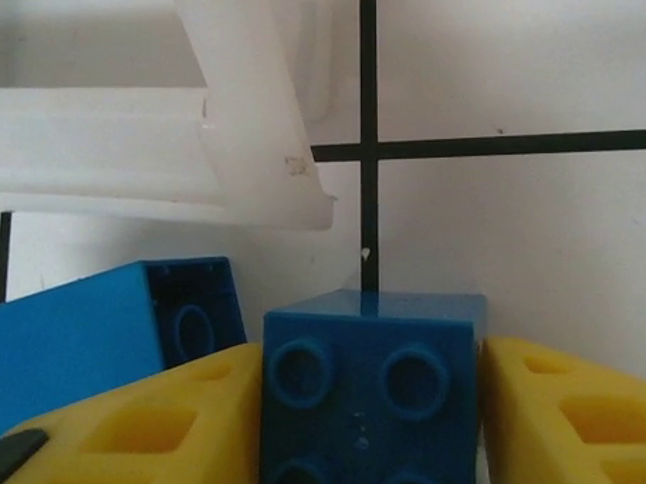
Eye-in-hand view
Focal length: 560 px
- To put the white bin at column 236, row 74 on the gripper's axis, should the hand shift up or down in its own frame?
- Up.
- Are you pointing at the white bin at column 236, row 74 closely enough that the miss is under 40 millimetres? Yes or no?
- No.
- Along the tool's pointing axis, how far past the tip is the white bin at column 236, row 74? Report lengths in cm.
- Roughly 0.5 centimetres.
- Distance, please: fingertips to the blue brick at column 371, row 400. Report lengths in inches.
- Roughly 0.5 inches.
